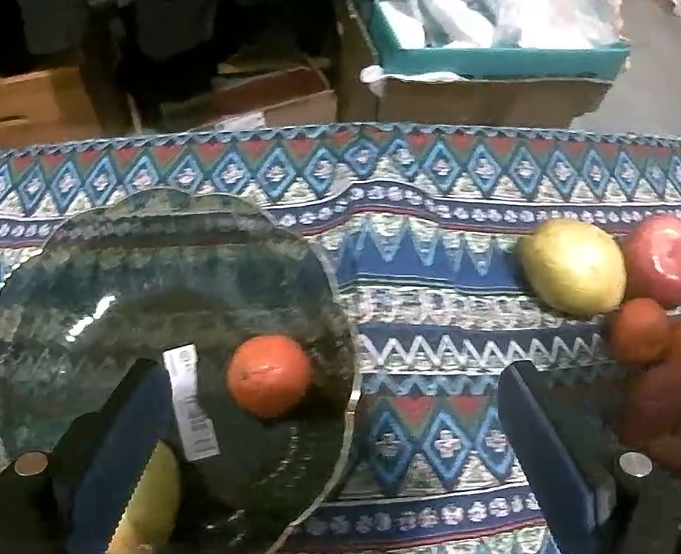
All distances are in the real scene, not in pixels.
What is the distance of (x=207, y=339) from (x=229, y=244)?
63 mm

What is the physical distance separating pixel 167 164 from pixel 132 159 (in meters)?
0.032

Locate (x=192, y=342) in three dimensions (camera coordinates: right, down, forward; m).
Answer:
(-0.096, 0.043, 0.300)

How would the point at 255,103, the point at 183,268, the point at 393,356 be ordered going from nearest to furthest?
the point at 393,356, the point at 183,268, the point at 255,103

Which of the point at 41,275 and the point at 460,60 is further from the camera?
the point at 460,60

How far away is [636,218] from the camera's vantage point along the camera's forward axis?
1.183 ft

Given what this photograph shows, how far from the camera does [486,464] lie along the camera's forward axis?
9.97 inches

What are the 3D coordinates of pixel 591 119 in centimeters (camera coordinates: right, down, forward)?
(58.8, -35.5, 97.2)

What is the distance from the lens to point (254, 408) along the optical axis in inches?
9.83

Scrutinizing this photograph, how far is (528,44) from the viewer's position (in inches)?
20.68

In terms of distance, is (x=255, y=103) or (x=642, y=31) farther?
(x=642, y=31)

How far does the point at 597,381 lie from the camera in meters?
0.295

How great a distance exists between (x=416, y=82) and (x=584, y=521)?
0.513 m

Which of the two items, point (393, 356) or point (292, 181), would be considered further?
point (292, 181)

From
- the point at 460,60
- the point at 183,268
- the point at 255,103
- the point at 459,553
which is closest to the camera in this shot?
the point at 459,553

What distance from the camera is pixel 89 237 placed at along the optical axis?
11.69 inches

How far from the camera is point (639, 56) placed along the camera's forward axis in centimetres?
114.4

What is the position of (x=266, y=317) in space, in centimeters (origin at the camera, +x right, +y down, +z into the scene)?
(-4.6, 2.6, 30.1)

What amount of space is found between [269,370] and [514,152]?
261 millimetres

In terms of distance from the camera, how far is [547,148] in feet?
1.215

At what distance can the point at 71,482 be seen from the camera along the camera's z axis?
67mm

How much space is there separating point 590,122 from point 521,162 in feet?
2.566

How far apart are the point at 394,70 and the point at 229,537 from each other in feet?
1.569
